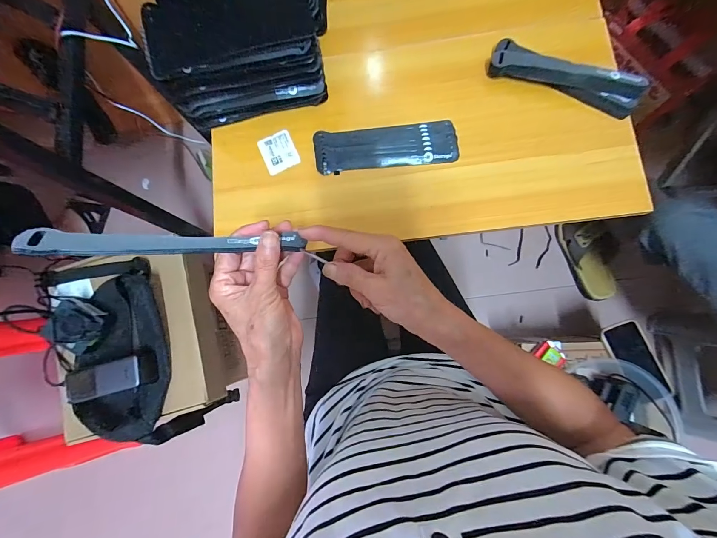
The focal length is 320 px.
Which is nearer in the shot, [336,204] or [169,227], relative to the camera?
[336,204]

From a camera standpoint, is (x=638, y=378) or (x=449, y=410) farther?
(x=638, y=378)

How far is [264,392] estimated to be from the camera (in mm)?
270

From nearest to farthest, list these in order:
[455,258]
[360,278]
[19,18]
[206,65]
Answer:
[360,278]
[206,65]
[19,18]
[455,258]

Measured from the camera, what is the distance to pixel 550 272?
0.892 meters

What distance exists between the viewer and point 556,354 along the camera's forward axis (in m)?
0.681

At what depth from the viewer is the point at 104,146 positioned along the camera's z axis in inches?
35.32

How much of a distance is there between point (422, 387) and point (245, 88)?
0.458m

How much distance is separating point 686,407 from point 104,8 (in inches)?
61.96

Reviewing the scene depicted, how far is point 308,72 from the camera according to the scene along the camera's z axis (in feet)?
1.416

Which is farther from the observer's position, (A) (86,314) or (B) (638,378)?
(B) (638,378)

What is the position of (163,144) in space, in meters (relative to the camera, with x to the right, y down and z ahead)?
(-0.616, -0.392, 1.022)

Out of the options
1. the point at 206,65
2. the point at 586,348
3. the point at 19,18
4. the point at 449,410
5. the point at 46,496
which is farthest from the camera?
the point at 46,496

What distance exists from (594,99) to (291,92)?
16.60 inches

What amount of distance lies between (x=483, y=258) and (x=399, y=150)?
0.560m

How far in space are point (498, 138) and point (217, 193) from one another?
40.5 cm

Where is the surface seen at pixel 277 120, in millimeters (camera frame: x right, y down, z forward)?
(-122, -224, 486)

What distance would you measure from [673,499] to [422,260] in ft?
1.251

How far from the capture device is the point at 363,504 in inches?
8.59

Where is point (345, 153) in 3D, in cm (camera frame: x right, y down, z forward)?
(-1.8, -16.5, 46.4)

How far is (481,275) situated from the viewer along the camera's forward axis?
91.6 cm

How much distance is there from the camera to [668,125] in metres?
0.783

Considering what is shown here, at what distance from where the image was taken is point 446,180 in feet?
1.469
